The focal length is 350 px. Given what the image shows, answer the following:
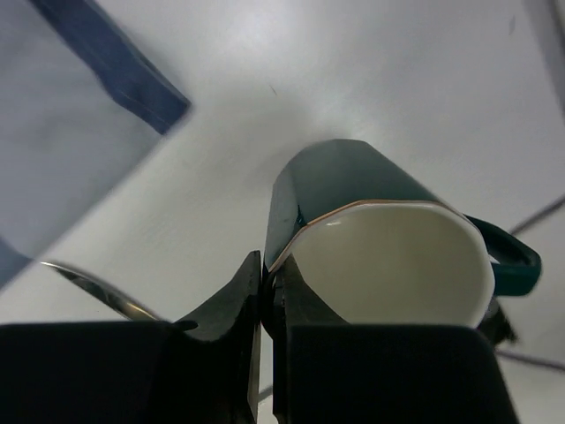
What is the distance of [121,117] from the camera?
25.0 cm

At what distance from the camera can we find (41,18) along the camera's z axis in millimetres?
226

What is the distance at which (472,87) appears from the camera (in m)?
0.285

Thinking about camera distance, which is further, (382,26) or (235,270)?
(235,270)

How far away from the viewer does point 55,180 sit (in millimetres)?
264

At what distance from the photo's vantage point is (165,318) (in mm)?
323

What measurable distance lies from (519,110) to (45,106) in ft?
1.230

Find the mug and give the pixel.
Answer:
(354,190)

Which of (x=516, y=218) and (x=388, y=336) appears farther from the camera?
(x=516, y=218)

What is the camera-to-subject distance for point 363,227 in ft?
0.604

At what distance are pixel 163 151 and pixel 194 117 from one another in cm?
3.6

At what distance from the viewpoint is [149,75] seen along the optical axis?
23.6 cm

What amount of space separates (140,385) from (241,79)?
258mm

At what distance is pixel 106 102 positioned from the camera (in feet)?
0.801

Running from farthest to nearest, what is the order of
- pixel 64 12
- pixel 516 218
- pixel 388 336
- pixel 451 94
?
pixel 516 218
pixel 451 94
pixel 64 12
pixel 388 336

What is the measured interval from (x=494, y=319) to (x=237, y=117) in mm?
337

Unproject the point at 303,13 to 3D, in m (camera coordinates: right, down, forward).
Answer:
(0.014, -0.145, 0.250)

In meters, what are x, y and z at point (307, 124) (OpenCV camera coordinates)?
(0.019, -0.071, 0.278)
